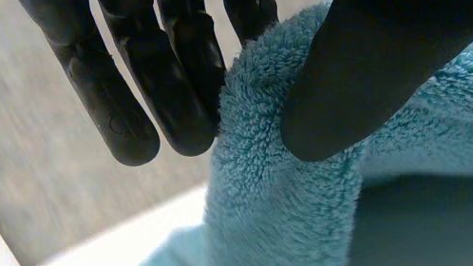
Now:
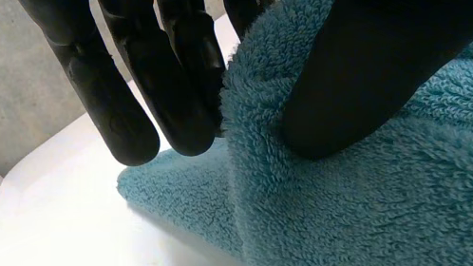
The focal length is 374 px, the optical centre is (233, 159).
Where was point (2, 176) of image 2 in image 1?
out of view
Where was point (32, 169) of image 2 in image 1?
out of view
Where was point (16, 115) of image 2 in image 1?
[57, 216]
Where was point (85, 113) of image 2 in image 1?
[118, 224]
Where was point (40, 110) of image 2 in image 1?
[79, 215]
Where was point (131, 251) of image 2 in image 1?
out of view
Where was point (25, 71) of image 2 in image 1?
[75, 178]
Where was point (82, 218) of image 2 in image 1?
out of view
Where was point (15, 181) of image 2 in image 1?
out of view
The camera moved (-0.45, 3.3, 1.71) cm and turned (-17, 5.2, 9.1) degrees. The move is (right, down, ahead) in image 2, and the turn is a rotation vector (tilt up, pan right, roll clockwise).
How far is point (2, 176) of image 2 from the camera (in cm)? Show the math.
Match in image 1: out of view, so can't triangulate
Estimated depth ~ 59.0 cm
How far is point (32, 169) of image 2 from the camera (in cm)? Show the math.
Match in image 1: out of view, so can't triangulate
Estimated depth ~ 53.8 cm
